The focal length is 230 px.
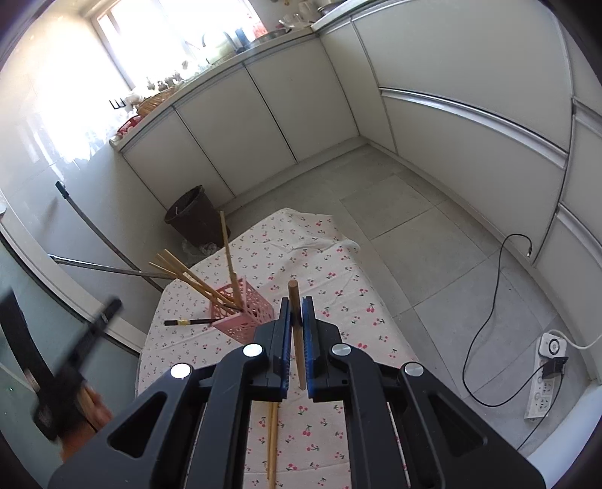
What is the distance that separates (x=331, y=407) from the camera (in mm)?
268

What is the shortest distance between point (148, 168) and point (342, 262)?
117.5 centimetres

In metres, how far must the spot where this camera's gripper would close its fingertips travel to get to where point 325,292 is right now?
0.29

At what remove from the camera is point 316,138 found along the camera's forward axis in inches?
45.86

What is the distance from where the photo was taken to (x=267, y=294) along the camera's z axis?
457 mm

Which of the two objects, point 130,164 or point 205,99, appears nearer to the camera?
point 205,99

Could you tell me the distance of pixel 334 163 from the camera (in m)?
1.25

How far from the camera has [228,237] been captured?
120.0 cm

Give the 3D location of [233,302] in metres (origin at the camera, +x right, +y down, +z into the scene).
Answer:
(-0.106, 0.090, 0.370)

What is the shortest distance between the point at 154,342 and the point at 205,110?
103.0 cm

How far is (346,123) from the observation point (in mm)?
1135

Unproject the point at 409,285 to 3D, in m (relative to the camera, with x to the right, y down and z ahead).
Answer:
(0.325, 0.107, 0.611)

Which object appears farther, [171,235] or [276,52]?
[171,235]

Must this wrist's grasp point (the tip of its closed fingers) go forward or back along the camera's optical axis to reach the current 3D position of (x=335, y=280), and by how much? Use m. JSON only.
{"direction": "forward", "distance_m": 0.288}

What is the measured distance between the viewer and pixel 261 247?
1.855 feet

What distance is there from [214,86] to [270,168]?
1.816ft

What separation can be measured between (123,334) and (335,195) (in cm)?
101.0

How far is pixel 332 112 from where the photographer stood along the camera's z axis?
1.08m

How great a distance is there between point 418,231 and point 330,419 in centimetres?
65.8

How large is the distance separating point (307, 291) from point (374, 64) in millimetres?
809

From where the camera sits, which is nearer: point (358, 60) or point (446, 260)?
point (446, 260)

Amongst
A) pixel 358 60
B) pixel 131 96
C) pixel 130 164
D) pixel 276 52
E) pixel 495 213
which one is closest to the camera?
pixel 495 213

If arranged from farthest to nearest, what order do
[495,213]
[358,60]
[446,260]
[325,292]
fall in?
[358,60] → [446,260] → [495,213] → [325,292]

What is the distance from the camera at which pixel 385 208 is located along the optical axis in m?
0.86

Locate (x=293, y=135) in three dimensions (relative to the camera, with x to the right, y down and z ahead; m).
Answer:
(-0.019, -0.597, 1.130)

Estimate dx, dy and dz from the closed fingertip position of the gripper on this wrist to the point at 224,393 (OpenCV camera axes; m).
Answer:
(-0.021, 0.003, -0.077)

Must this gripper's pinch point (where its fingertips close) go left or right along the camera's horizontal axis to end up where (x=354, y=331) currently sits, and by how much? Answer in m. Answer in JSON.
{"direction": "right", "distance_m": 0.088}
